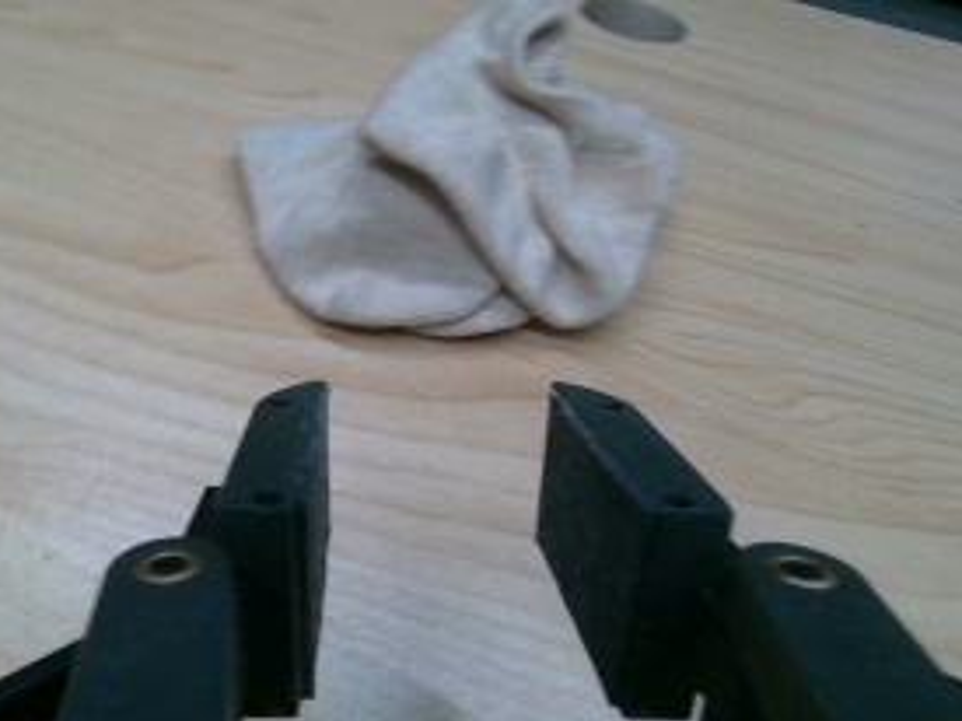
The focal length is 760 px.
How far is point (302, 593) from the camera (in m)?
0.076
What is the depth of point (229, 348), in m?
0.174
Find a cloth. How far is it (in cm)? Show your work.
Pixel: (460, 211)
Endpoints: (401, 72), (529, 317)
Size in pixels = sqrt((529 - 401)^2 + (317 - 72)^2) = 276 px
True size ≈ 6.9 cm
Distance = focal length * true size / size in pixels = 760 * 6.9 / 276 = 19.0 cm
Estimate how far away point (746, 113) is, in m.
0.290
